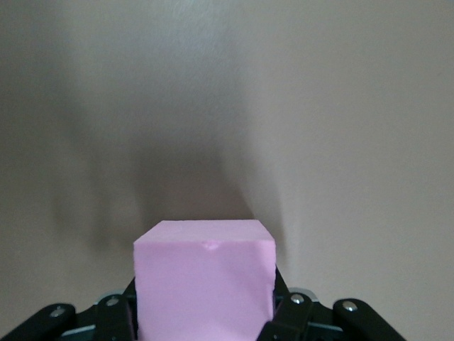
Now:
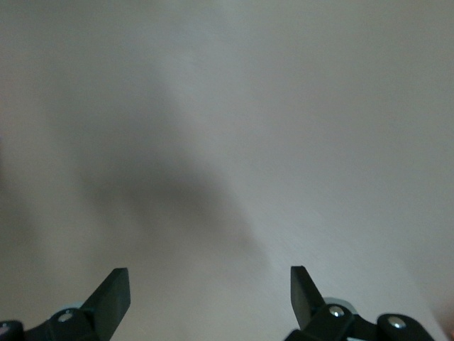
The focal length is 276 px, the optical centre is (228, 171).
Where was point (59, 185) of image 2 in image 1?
out of view
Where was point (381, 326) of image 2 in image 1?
on the gripper
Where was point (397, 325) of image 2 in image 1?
on the gripper
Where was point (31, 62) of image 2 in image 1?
out of view
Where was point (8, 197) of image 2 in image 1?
out of view
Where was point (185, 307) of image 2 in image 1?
out of view
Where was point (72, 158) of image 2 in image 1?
out of view
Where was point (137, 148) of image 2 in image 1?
out of view
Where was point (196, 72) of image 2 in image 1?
out of view
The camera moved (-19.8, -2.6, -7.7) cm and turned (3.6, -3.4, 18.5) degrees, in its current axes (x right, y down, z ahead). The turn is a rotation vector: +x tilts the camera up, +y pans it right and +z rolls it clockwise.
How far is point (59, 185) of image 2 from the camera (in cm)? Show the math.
Same point in image 1: out of view, so can't triangulate
Depth ≈ 26.3 cm
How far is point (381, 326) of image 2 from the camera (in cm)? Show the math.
Same point in image 1: it moves with the camera, so can't triangulate
Depth ≈ 9.6 cm
